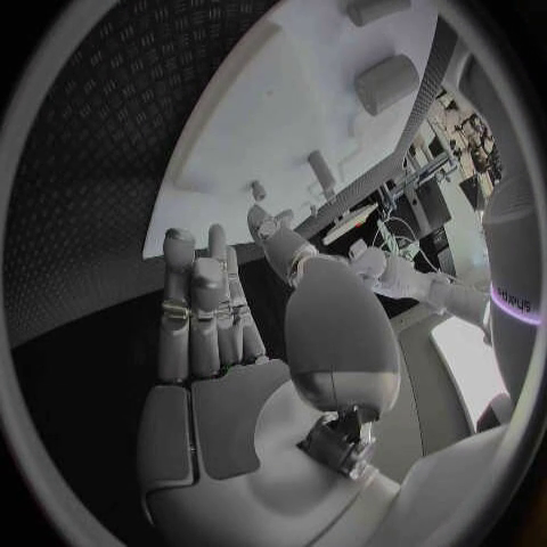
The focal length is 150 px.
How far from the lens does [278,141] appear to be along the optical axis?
11.0 cm

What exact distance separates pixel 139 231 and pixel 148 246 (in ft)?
0.07

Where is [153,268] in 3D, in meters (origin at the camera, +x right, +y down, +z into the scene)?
(-0.179, -0.005, 0.193)

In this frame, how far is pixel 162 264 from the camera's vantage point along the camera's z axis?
0.20 meters

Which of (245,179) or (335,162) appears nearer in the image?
(245,179)

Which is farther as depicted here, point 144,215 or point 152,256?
point 152,256

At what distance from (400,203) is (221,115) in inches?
56.22

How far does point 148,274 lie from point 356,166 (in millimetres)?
411

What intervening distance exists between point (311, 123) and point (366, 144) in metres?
0.16

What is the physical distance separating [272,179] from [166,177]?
0.11 metres

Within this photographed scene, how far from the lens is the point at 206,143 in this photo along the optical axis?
8.0 centimetres

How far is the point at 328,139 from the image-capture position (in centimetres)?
15.1

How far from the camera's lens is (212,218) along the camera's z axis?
17.4 centimetres

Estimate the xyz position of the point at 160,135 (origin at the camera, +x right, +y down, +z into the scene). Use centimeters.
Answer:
(-7.2, -7.2, 6.8)

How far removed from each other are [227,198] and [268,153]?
0.06 metres

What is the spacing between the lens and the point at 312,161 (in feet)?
0.48

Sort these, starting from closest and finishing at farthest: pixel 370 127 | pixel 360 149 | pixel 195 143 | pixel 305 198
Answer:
1. pixel 195 143
2. pixel 370 127
3. pixel 360 149
4. pixel 305 198

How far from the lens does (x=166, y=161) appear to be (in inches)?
3.52

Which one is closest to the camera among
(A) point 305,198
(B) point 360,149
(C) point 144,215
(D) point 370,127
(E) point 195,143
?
(E) point 195,143

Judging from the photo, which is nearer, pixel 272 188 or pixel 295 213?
pixel 272 188

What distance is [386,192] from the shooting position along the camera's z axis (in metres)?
0.91

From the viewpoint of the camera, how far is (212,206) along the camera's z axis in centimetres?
15.5

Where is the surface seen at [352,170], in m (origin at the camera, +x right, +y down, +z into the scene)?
(0.173, -0.171, 0.264)
